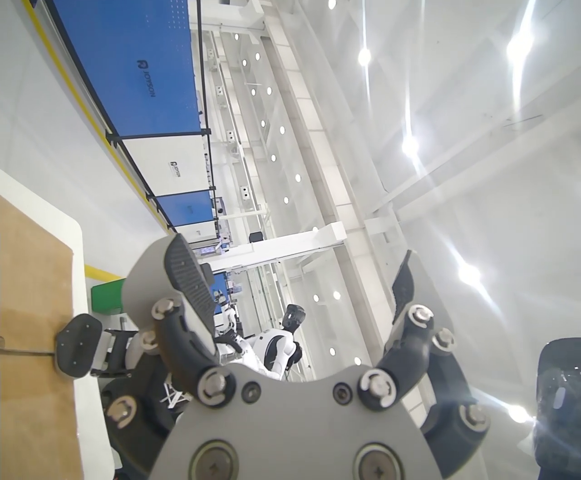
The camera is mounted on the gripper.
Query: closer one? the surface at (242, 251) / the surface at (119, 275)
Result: the surface at (119, 275)
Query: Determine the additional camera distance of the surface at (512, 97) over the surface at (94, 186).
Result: 0.86m
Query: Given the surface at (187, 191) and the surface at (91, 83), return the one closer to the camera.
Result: the surface at (91, 83)
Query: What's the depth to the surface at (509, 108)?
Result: 2.89m
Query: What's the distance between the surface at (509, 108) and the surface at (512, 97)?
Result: 0.16m
